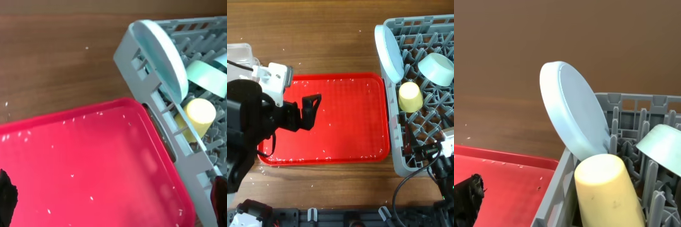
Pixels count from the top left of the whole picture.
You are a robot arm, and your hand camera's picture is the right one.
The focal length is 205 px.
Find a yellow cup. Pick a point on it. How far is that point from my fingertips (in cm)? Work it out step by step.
Where the fingertips would meet: pixel (578, 187), depth ≈ 9.5 cm
Yellow cup: pixel (609, 188), depth ≈ 20.4 cm
Ahead = object depth − fingertip depth = 20.4 − 9.5 = 10.9 cm
Right of the fingertips ≈ 3.1 cm
Down from the fingertips ≈ 4.1 cm
Total distance = √(ahead² + right² + down²) = √(10.9² + 3.1² + 4.1²) = 12.1 cm
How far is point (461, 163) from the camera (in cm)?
39.8
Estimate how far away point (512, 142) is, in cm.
46.8
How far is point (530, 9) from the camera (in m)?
0.581
